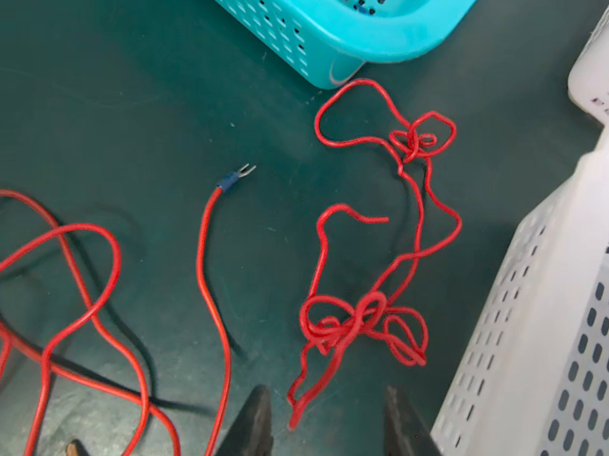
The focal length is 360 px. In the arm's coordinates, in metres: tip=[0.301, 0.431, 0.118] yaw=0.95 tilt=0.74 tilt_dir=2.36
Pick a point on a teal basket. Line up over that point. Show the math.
Teal basket: pixel (333, 27)
Spot straight below the gripper: (295, 353)
Error right in the picture ~ 0.002 m
Error up in the picture ~ 0.104 m
Picture right, in the arm's axes = (cos(yaw), sin(yaw)) = (cos(0.95), sin(0.95)) = (0.582, 0.813)
Picture up, in the arm's axes = (-sin(yaw), cos(yaw)) = (-0.813, 0.582)
Move = error right * picture right + error up * picture up = 0.002 * (0.582, 0.813) + 0.104 * (-0.813, 0.582) = (-0.083, 0.062) m
Goal = tip + move = (0.301, 0.431) + (-0.083, 0.062) = (0.218, 0.493) m
Length of the move = sqrt((-0.083)**2 + 0.062**2) = 0.104 m
Lined up already (within 0.02 m)? 0.104 >= 0.02, so no
